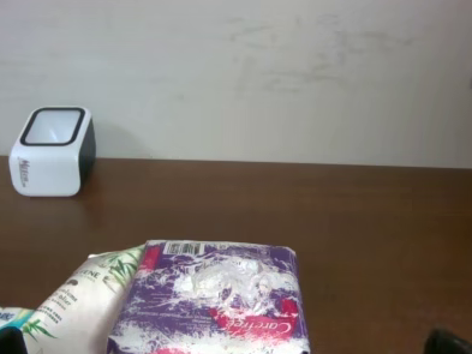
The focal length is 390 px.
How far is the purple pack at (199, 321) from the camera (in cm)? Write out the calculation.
Actual size ≈ 12.1 cm
Edge pixels: (117, 318), (305, 327)
Size in pixels = √((305 − 117)² + (327 − 318)²) = 188 px
Depth = focal length × actual size / size in pixels = 390 × 12.1 / 188 = 25.1 cm
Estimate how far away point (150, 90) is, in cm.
58.4
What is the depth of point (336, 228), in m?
0.46
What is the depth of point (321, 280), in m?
0.38
